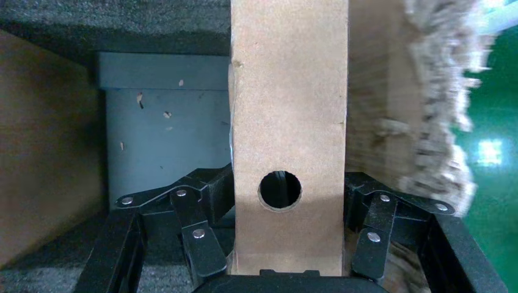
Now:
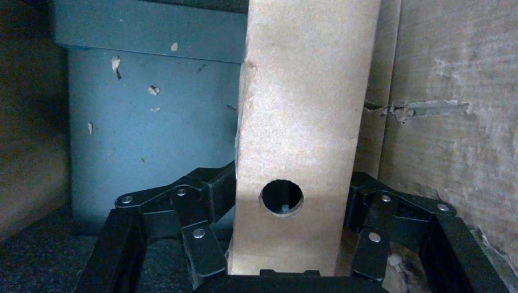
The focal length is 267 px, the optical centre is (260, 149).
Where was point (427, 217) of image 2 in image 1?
on the gripper
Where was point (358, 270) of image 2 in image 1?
on the gripper
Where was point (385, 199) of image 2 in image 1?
on the gripper
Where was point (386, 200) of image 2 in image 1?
on the gripper
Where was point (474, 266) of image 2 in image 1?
on the gripper
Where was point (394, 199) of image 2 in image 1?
on the gripper
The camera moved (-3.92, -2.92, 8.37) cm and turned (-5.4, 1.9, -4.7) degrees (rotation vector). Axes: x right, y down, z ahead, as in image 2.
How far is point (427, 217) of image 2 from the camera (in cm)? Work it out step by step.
Same point in image 1: it moves with the camera, so can't triangulate
Depth: about 10.3 cm
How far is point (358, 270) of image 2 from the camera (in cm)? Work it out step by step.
Same point in image 1: it moves with the camera, so can't triangulate
Depth: about 7.7 cm
